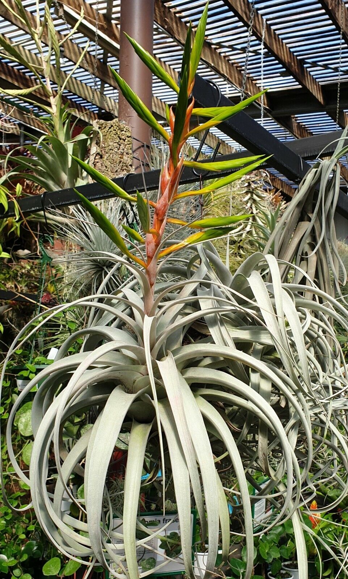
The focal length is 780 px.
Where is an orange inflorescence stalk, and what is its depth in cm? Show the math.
Location: (166, 197)
Edges: (152, 291), (192, 83)
Apparent span = √((192 - 152)² + (291 - 83)²) = 212 px
Actual span ≈ 37.5 cm
Depth = focal length × actual span / apparent span = 780 × 37.5 / 212 = 138.0 cm
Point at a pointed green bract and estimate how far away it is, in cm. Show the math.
Location: (180, 113)
Edges: (174, 158), (186, 68)
Apparent span = √((186 - 174)² + (158 - 68)²) = 91 px
Actual span ≈ 15.3 cm
Depth = focal length × actual span / apparent span = 780 × 15.3 / 91 = 131.1 cm
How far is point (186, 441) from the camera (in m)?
1.296
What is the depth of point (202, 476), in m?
1.300
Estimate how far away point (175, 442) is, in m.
1.321
